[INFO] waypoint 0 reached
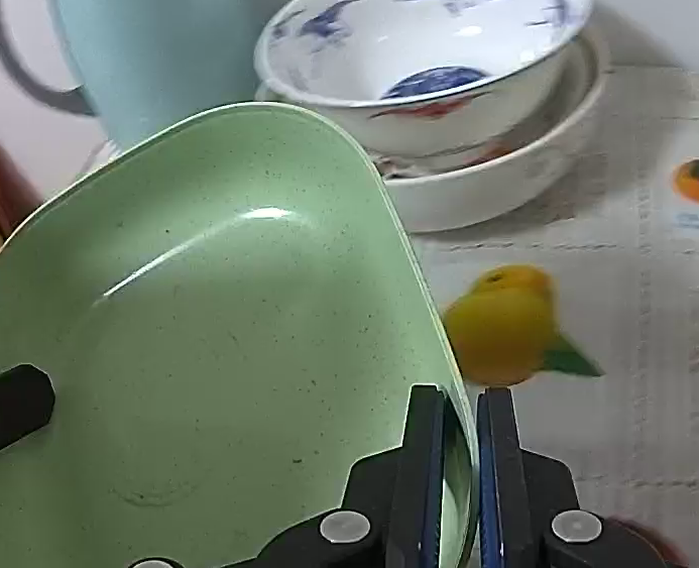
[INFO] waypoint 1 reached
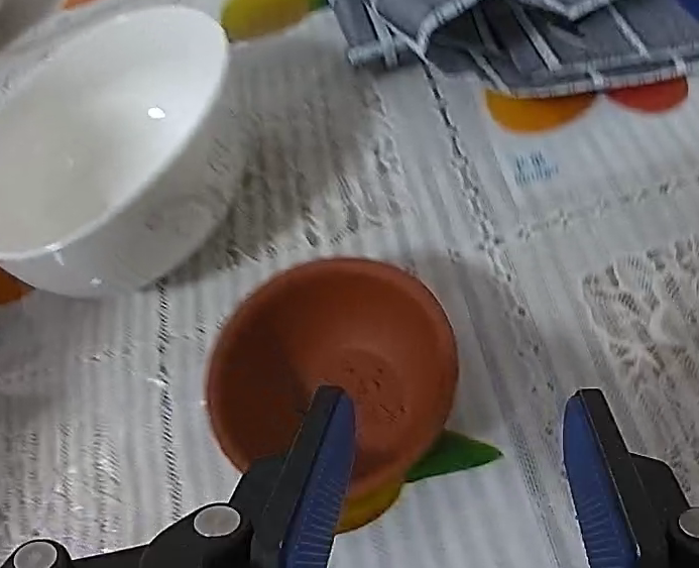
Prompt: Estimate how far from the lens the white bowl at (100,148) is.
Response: 26.3cm

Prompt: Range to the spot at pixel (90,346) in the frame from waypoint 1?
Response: 23.0cm

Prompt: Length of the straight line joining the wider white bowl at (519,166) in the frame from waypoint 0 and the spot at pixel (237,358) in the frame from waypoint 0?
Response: 16.7cm

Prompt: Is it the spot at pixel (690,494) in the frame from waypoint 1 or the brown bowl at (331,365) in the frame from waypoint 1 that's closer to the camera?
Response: the spot at pixel (690,494) in the frame from waypoint 1

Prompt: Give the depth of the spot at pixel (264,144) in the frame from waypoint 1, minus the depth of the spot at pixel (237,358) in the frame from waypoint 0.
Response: 10.1cm

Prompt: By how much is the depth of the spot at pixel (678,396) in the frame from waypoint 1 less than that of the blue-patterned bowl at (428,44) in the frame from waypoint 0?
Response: 21.7cm

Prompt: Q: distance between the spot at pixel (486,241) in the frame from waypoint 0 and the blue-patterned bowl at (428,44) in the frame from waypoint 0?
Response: 14.6cm

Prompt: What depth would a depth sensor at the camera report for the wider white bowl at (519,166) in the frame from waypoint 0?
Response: 26.6cm

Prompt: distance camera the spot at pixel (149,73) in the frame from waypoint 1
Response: 24.5cm

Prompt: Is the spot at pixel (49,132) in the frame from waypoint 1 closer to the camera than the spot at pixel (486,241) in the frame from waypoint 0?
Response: yes

